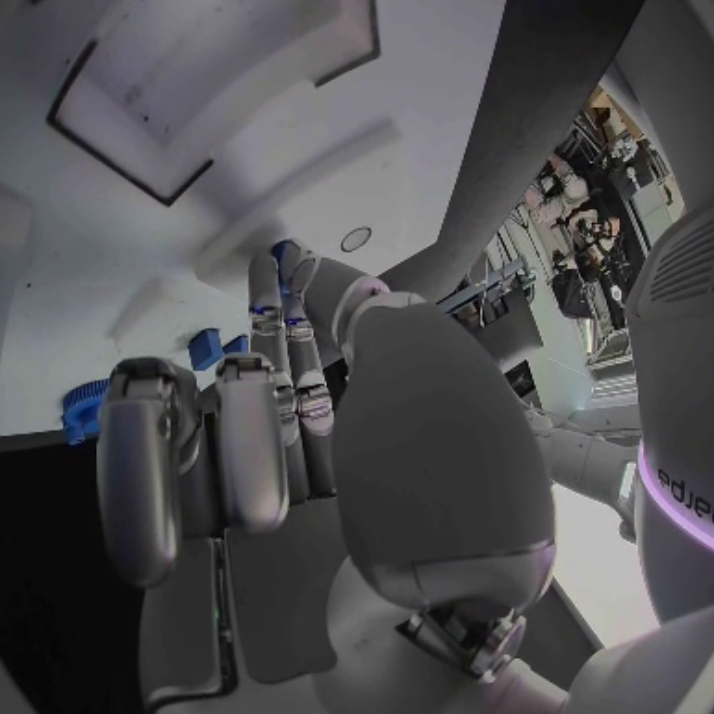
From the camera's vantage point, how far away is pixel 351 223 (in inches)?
5.58

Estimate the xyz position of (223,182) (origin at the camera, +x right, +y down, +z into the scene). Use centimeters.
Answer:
(-5.1, -5.4, 7.9)

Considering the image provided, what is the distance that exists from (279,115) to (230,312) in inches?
4.74

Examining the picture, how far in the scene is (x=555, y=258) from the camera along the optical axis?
6.831 feet

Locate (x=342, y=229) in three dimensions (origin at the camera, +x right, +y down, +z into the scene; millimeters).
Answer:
(-9, -61, 142)

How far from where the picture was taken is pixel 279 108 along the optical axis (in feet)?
0.211

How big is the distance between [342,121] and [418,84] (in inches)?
1.38

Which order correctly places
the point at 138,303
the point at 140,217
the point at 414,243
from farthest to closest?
the point at 414,243
the point at 138,303
the point at 140,217

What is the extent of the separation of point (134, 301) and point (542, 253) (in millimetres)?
3058

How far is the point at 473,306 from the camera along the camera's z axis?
4.385ft

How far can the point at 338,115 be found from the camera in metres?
0.078

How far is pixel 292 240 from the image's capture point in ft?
0.400

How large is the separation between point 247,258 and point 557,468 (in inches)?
22.41

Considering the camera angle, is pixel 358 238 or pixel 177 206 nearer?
pixel 177 206

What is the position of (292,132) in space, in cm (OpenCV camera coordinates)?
(-2.4, -6.6, 7.5)

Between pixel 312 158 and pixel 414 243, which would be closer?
pixel 312 158

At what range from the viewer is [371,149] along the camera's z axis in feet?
0.326

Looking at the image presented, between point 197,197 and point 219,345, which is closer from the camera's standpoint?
point 197,197

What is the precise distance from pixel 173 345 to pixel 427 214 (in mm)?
214

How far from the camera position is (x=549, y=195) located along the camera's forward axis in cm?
163.6

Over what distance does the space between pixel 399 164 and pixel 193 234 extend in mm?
106

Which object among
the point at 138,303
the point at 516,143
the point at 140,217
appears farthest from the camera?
the point at 516,143

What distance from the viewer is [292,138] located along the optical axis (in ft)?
0.254
